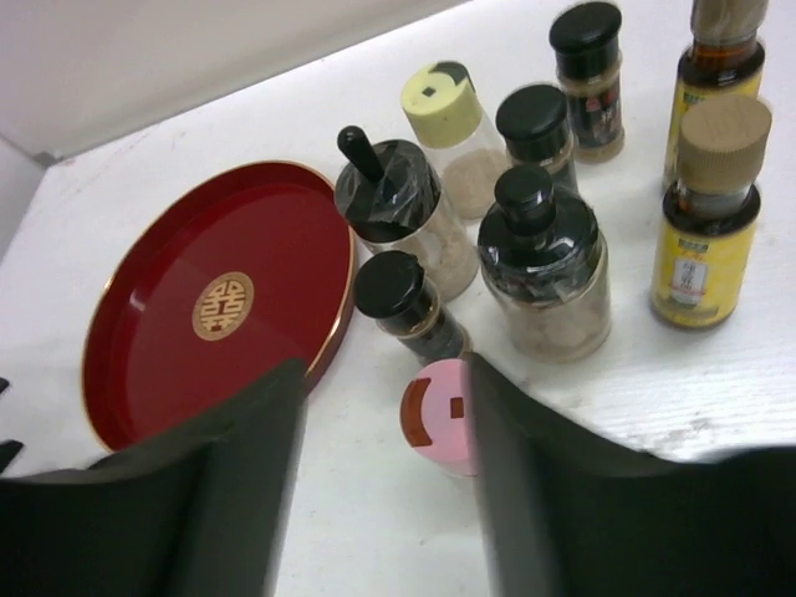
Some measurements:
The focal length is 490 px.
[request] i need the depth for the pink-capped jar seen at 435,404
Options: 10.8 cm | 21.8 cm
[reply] 21.8 cm
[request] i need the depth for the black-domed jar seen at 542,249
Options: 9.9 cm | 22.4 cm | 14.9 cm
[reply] 22.4 cm
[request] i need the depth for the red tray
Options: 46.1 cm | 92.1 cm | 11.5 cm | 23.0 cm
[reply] 46.1 cm
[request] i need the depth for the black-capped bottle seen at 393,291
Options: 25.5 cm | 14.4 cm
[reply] 25.5 cm
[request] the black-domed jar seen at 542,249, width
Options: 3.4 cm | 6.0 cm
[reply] 6.0 cm
